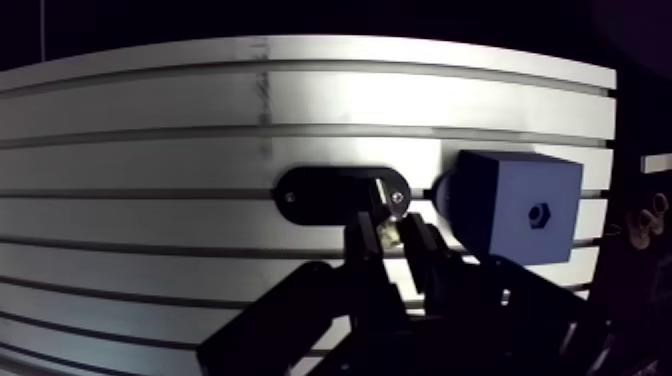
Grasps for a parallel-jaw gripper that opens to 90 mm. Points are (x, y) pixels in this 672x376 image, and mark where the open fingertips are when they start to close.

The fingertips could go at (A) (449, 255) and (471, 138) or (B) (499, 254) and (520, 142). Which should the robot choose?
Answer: B

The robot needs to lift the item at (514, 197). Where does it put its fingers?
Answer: [[499, 256], [511, 141]]

